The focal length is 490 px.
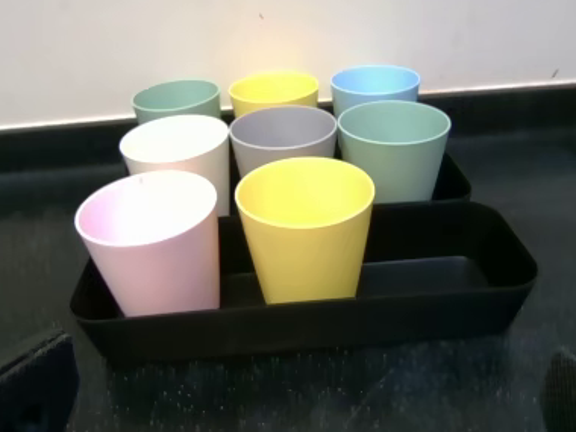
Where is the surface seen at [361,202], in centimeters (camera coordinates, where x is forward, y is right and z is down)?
(28.8, 4.3, -0.8)

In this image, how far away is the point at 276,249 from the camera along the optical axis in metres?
0.259

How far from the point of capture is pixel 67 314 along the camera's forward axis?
32.8 centimetres

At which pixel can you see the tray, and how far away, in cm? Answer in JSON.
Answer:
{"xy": [309, 329], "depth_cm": 27.8}

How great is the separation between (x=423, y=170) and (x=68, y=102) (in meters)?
0.342

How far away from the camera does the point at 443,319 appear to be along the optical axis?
0.279 m

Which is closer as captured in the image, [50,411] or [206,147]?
[50,411]

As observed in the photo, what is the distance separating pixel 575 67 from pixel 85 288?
1.573 ft

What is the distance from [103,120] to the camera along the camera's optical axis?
1.577 ft

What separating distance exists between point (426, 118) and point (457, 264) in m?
0.110

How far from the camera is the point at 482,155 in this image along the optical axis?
474mm

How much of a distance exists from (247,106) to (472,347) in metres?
0.245

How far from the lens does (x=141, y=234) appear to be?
11.80 inches

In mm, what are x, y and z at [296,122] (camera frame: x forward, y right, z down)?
(378, 6, -72)

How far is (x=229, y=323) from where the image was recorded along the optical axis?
0.888 feet

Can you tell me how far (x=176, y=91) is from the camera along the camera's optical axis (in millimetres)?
442

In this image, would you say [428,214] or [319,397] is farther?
[428,214]
